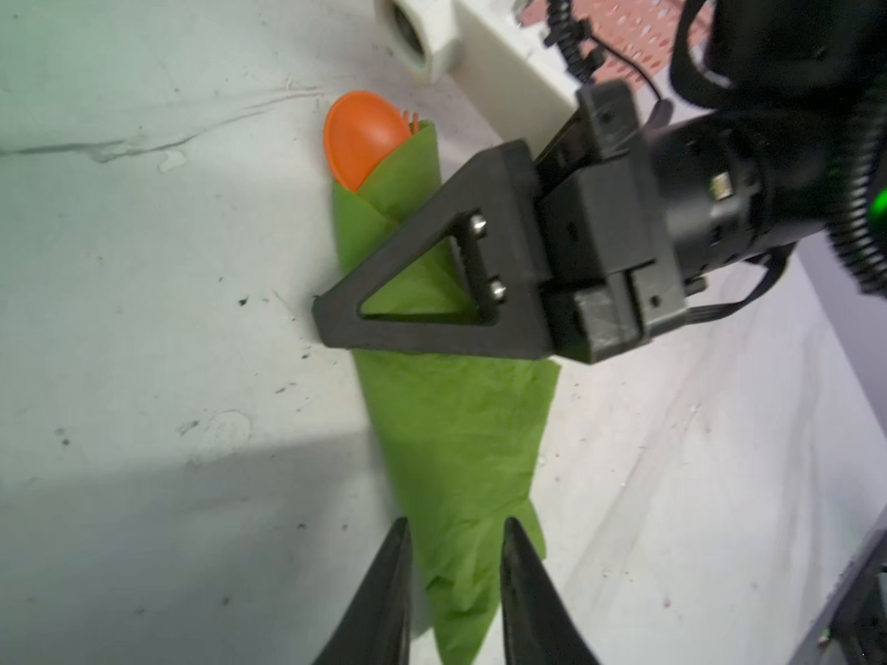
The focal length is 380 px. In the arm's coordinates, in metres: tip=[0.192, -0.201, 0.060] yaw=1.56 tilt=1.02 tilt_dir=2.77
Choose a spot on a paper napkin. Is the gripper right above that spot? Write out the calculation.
Paper napkin: at (457, 425)
Going straight down, the gripper lands at: (390, 540)
Offset right in the image ≈ 0.018 m
Offset up in the image ≈ 0.036 m
Image right, in the arm's axes = (cos(yaw), sin(yaw)) = (cos(1.56), sin(1.56)) = (0.011, 1.000)
Image up, in the arm's axes = (-sin(yaw), cos(yaw)) = (-1.000, 0.011)
Move = offset right × image right + offset up × image up = 0.018 × (0.011, 1.000) + 0.036 × (-1.000, 0.011) = (-0.036, 0.018) m
Goal = tip + move = (0.192, -0.201) + (-0.036, 0.018) = (0.156, -0.183) m
Distance to move = √((-0.036)² + 0.018²) = 0.040 m
Lined up (within 0.02 m)? 0.040 ≥ 0.02, so no
